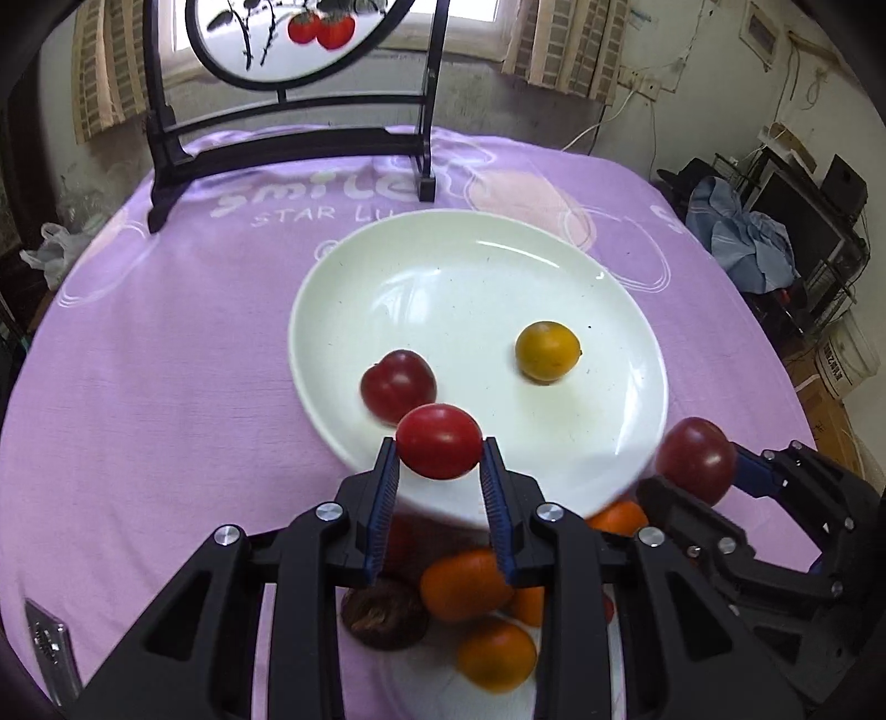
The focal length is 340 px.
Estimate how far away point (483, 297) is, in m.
0.260
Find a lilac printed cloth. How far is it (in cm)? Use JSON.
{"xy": [166, 388], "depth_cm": 18.4}
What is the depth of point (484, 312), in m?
0.252
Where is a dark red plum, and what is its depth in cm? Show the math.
Position in the image: (397, 385)
Opposite edges: (365, 405), (429, 366)
Apparent span = √((429 − 365)² + (405 − 366)²) = 75 px
True span ≈ 3.8 cm
Depth = focal length × true span / apparent span = 340 × 3.8 / 75 = 17.2 cm
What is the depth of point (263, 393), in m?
0.197
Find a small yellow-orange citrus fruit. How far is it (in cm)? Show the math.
Position in the image: (547, 353)
Opposite edges: (522, 375), (568, 328)
Apparent span = √((568 − 522)² + (375 − 328)²) = 66 px
True span ≈ 4.2 cm
Depth = focal length × true span / apparent span = 340 × 4.2 / 66 = 21.6 cm
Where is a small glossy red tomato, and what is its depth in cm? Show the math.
Position in the image: (438, 442)
Opposite edges: (396, 441), (483, 441)
Apparent span = 483 − 396 = 87 px
True span ≈ 3.0 cm
Depth = focal length × true span / apparent span = 340 × 3.0 / 87 = 11.7 cm
